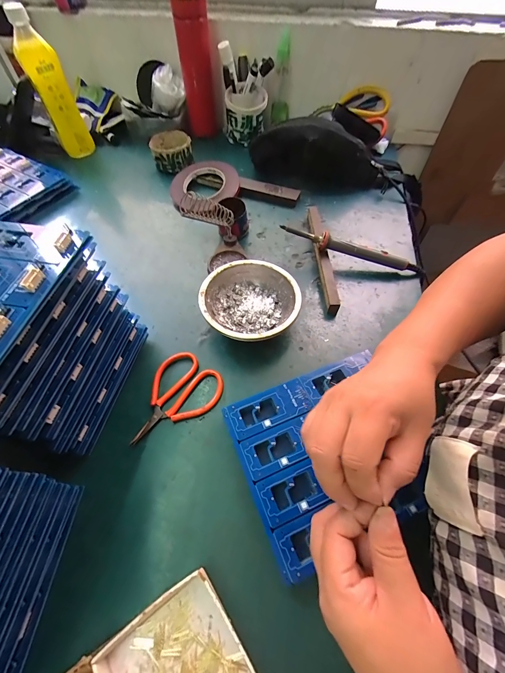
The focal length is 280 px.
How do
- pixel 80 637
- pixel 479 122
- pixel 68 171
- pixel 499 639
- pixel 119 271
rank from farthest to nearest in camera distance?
pixel 68 171
pixel 479 122
pixel 119 271
pixel 80 637
pixel 499 639

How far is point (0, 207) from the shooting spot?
500 mm

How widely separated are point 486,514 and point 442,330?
0.449ft

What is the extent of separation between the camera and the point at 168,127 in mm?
633

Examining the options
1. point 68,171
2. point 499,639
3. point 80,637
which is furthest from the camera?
point 68,171

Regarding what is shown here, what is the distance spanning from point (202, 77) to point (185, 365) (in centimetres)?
59.6

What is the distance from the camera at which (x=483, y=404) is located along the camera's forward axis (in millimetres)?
214

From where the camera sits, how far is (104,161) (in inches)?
25.13

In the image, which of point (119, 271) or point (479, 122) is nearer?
point (119, 271)

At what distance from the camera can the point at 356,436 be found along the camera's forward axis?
0.595ft

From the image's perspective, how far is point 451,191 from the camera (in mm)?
692

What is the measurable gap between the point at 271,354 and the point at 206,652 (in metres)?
0.278

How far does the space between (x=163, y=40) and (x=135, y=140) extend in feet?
0.614

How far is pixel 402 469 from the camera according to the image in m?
0.187

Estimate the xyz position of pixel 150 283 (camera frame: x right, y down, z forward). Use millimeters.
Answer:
(-159, -82, 441)

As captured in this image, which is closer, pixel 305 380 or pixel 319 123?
pixel 305 380

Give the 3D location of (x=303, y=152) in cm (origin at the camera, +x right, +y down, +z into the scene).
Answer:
(9.6, -34.8, 53.6)

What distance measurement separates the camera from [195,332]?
1.294ft

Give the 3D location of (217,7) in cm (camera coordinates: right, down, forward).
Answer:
(-6.7, -62.5, 53.9)

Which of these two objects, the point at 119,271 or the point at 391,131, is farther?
the point at 391,131

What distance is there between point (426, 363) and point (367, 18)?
0.633 meters

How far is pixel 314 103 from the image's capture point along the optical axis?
68.4 cm

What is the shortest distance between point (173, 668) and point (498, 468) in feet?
0.937
